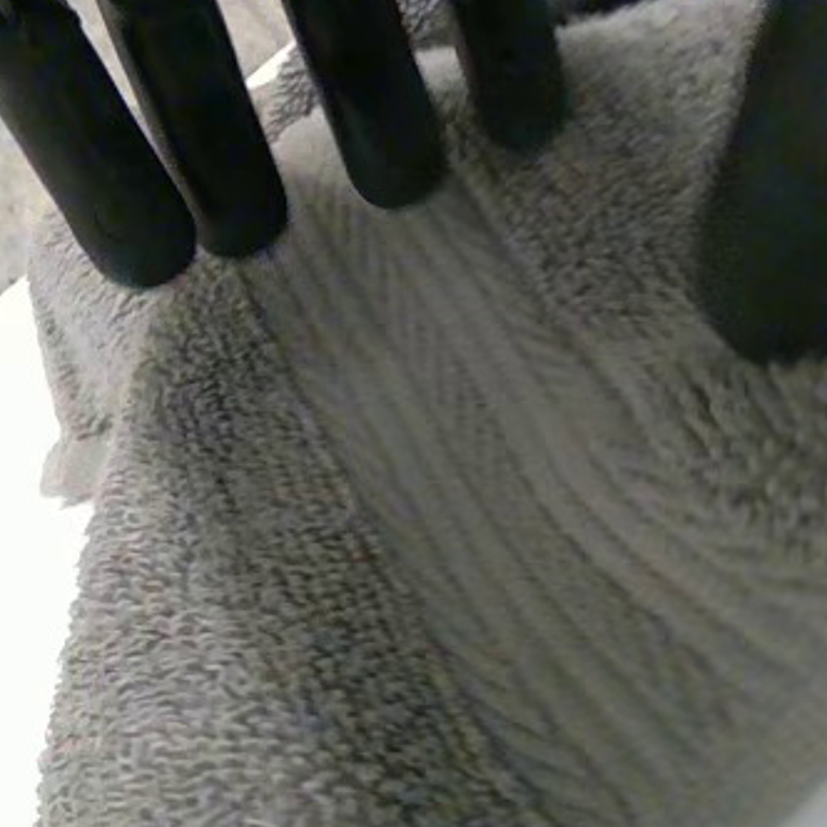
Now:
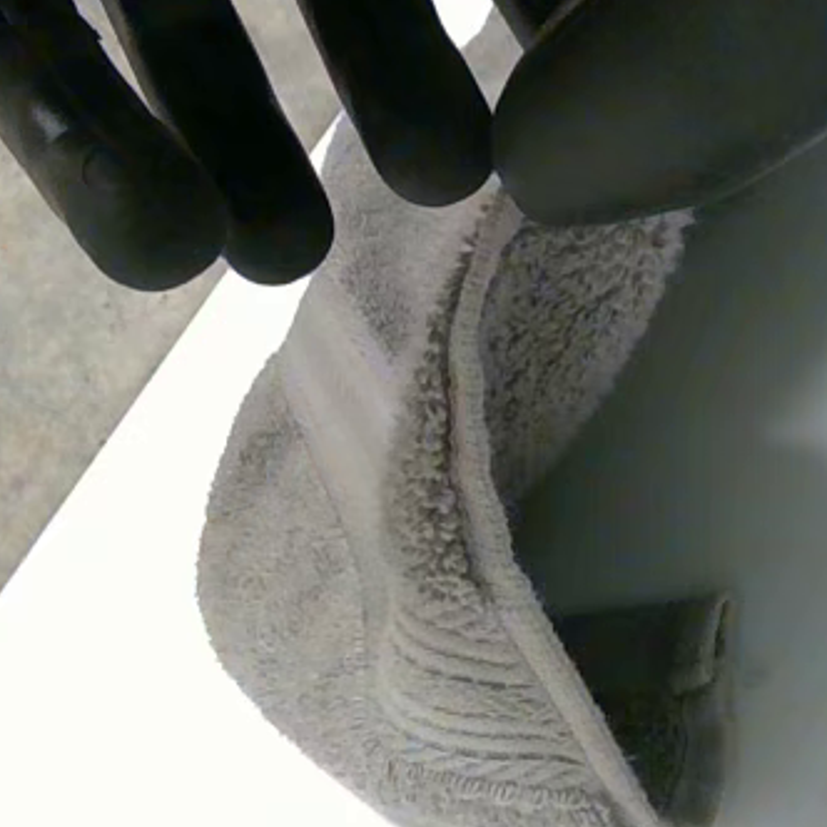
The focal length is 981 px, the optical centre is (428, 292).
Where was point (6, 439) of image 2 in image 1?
out of view
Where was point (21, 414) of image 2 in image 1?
out of view
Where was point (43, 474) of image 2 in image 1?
out of view
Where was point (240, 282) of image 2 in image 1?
hidden
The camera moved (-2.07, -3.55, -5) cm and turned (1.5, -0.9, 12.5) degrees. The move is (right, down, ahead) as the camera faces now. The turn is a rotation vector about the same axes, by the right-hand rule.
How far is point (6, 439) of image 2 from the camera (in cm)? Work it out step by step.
Match in image 1: out of view, so can't triangulate
Depth ≈ 59.6 cm
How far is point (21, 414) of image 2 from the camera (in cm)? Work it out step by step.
Match in image 1: out of view, so can't triangulate
Depth ≈ 60.0 cm
